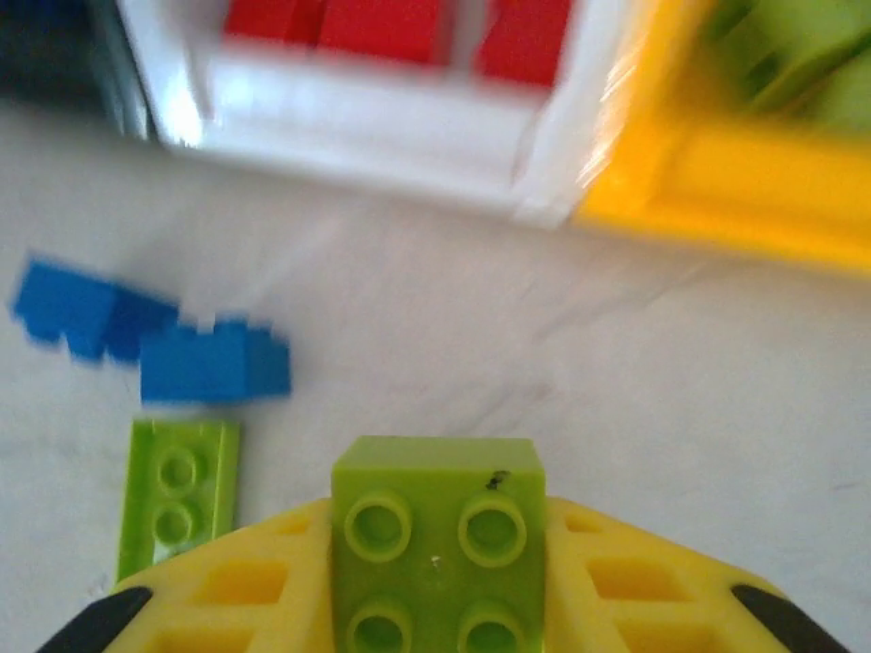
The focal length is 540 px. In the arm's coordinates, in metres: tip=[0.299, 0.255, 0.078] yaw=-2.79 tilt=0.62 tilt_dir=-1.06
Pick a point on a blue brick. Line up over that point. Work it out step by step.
Blue brick: at (232, 363)
Spot straight below the gripper: (437, 529)
Offset right in the image ≈ -0.060 m
Offset up in the image ≈ 0.034 m
Image right, in the arm's axes = (cos(yaw), sin(yaw)) = (cos(-2.79), sin(-2.79)) = (-0.939, -0.344)
Image up, in the arm's axes = (-sin(yaw), cos(yaw)) = (0.344, -0.939)
Move = offset right × image right + offset up × image up = -0.060 × (-0.939, -0.344) + 0.034 × (0.344, -0.939) = (0.068, -0.011) m
New position = tip + move = (0.299, 0.255) + (0.068, -0.011) = (0.367, 0.244) m
Length of the move = √(0.068² + (-0.011)²) = 0.069 m
Lined up before the move (within 0.02 m)? 0.069 ≥ 0.02, so no
